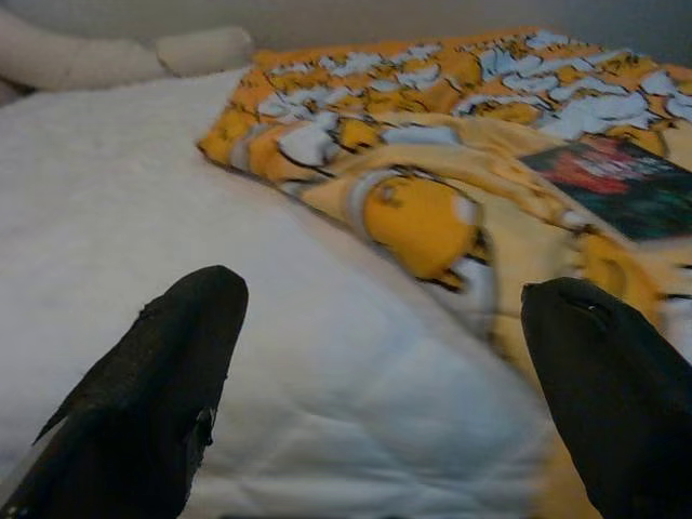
distance camera the point at 667,424
6.0cm
what is distance between the point at 338,371 and the point at 454,277
12.3cm
distance camera the point at 100,284
48.1cm
Estimate the camera's range to the point at 334,125.
55.7cm
So how far away from us is the point at 454,277 in this picture?
36.7cm
The point at 338,371 or the point at 514,90: which one is farther away from the camera?
the point at 514,90
